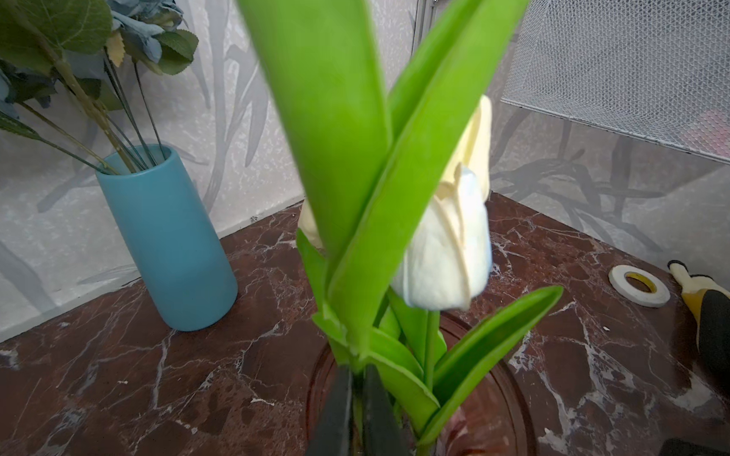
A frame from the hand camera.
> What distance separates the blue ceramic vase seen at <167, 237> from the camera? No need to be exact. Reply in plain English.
30 cm.
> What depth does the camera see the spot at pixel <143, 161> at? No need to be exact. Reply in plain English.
It's about 29 cm away.
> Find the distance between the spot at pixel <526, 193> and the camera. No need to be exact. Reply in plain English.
Approximately 68 cm.
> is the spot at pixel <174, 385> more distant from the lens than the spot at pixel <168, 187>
yes
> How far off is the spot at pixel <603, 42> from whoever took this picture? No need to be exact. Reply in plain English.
I'd estimate 47 cm.
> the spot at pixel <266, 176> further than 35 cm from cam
yes
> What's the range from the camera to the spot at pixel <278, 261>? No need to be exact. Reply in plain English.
48 cm or so.
